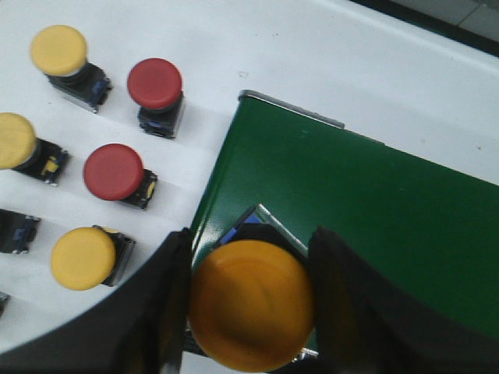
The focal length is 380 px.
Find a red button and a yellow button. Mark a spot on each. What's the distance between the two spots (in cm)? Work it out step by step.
Red button: at (154, 79), depth ≈ 26.9 cm
Yellow button: at (83, 255), depth ≈ 23.8 cm
Offset across the image ≈ 12.1 cm
Depth offset = 26.9 − 23.8 = 3.1 cm
Distance = √(offset across the image² + depth offset²) = √(12.1² + 3.1²) = 12.5 cm
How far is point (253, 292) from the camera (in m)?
0.11
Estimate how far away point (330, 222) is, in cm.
26.5
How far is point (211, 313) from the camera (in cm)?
11.2
